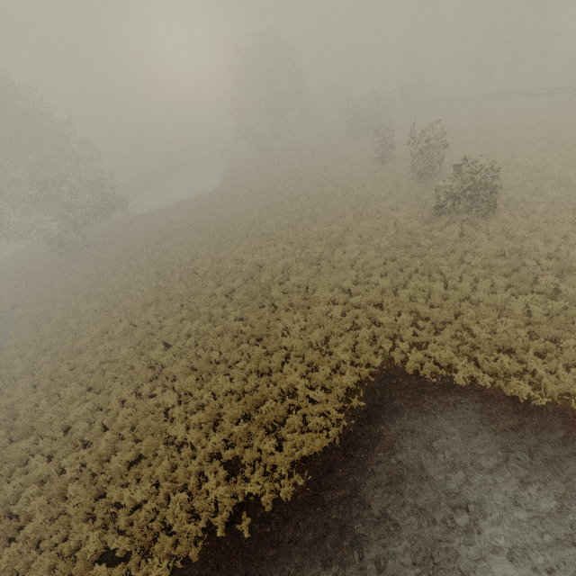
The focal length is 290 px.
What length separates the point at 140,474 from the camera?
9094 mm

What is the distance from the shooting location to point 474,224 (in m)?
15.2

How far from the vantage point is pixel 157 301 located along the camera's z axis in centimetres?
1870

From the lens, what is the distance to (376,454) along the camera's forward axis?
815 centimetres

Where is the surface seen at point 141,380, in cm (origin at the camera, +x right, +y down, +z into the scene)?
(-643, 406, 1266)

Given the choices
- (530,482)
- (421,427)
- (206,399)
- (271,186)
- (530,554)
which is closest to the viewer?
(530,554)

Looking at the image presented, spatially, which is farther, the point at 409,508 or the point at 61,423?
the point at 61,423

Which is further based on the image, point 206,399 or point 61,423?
point 61,423

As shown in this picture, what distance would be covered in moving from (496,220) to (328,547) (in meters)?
15.5

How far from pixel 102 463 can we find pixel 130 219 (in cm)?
3483

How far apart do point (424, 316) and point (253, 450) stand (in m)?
7.92

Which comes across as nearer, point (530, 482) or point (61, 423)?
point (530, 482)

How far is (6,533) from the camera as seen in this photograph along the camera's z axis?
9.19m

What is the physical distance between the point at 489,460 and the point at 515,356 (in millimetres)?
3450

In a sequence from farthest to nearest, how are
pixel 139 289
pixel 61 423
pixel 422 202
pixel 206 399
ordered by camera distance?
pixel 139 289 > pixel 422 202 > pixel 61 423 > pixel 206 399

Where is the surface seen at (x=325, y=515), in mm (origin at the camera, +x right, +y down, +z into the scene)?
(958, 5832, 7391)

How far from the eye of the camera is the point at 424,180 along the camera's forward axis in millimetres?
19688

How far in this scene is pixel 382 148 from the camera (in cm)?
2516

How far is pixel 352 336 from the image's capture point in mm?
11680

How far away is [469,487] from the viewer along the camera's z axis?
7.05m

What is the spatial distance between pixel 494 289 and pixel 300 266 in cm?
896

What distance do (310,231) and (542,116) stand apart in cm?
2275
